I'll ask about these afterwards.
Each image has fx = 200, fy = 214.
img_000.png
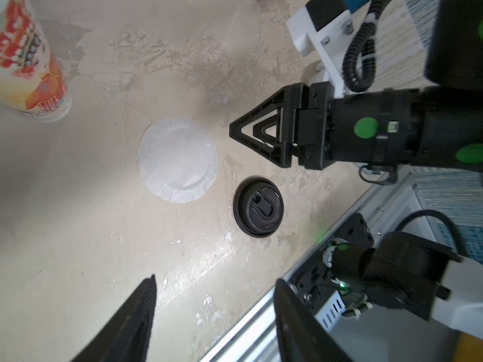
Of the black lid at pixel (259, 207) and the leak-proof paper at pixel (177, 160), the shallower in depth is the leak-proof paper.
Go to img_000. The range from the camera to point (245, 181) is 0.328 m.
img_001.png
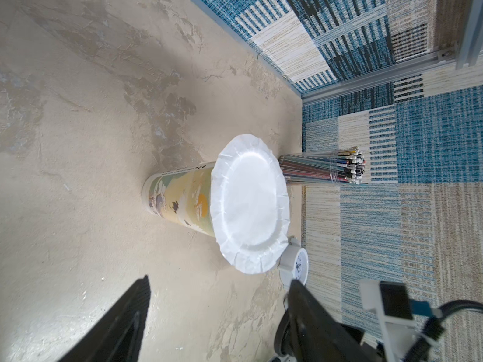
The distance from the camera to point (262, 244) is 0.188 m.
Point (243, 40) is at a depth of 0.475 m.
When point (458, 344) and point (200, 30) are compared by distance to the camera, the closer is point (200, 30).
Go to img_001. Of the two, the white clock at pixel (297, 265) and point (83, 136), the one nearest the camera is point (83, 136).
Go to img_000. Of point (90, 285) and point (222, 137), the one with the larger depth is point (222, 137).
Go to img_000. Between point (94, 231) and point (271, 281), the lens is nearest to point (94, 231).
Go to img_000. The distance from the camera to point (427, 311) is 0.260 m.
